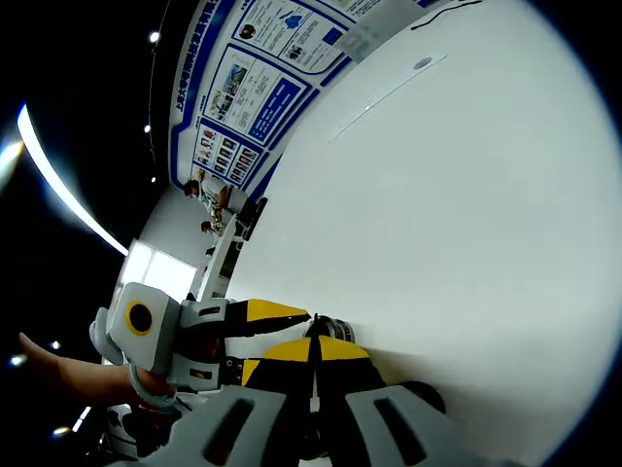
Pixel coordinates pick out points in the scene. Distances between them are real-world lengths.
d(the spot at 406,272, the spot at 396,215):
5.0 cm
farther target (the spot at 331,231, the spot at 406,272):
the spot at 331,231
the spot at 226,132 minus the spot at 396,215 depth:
231.0 cm
